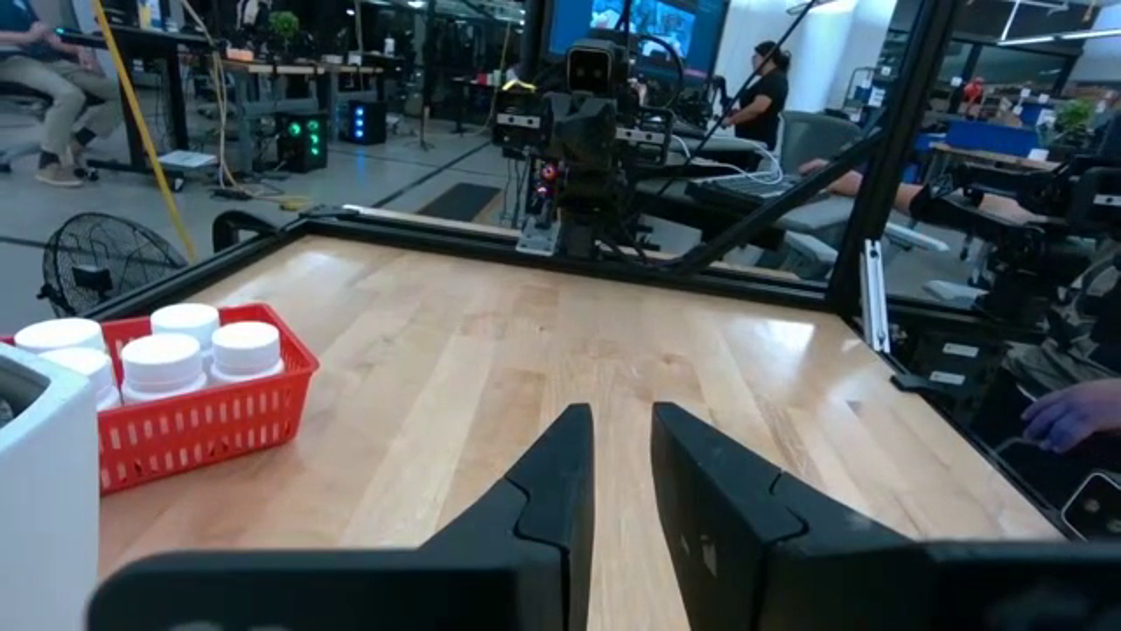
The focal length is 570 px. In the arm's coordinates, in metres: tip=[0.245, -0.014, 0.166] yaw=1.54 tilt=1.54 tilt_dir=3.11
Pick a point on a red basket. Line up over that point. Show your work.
Red basket: at (165, 437)
Going straight down, the gripper lands: below the picture
Gap right in the picture ≈ -0.213 m
Gap up in the picture ≈ 0.172 m
Picture right, in the arm's axes = (cos(yaw), sin(yaw)) = (cos(1.54), sin(1.54)) = (0.031, 1.000)
Picture up, in the arm's axes = (-sin(yaw), cos(yaw)) = (-1.000, 0.031)
Move = gap right * picture right + gap up * picture up = -0.213 * (0.031, 1.000) + 0.172 * (-1.000, 0.031) = (-0.179, -0.208) m
Goal = tip + move = (0.245, -0.014) + (-0.179, -0.208) = (0.066, -0.222) m
Length of the move = sqrt((-0.179)^2 + (-0.208)^2) = 0.274 m
Lined up already (within 0.02 m)? 0.274 >= 0.02, so no
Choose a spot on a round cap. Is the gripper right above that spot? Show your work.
Round cap: at (67, 332)
Going straight down, the gripper lands: below the picture
Gap right in the picture ≈ -0.275 m
Gap up in the picture ≈ 0.193 m
Picture right, in the arm's axes = (cos(yaw), sin(yaw)) = (cos(1.54), sin(1.54)) = (0.031, 1.000)
Picture up, in the arm's axes = (-sin(yaw), cos(yaw)) = (-1.000, 0.031)
Move = gap right * picture right + gap up * picture up = -0.275 * (0.031, 1.000) + 0.193 * (-1.000, 0.031) = (-0.202, -0.269) m
Goal = tip + move = (0.245, -0.014) + (-0.202, -0.269) = (0.043, -0.283) m
Length of the move = sqrt((-0.202)^2 + (-0.269)^2) = 0.336 m
Lined up (within 0.02 m)? 0.336 >= 0.02, so no
